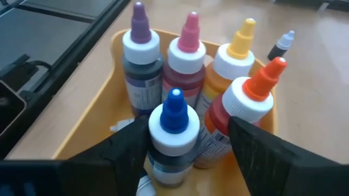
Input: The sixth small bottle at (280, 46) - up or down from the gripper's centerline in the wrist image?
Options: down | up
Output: up
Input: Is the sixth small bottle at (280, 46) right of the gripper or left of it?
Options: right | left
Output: right
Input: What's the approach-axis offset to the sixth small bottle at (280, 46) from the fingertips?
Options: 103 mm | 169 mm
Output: 169 mm
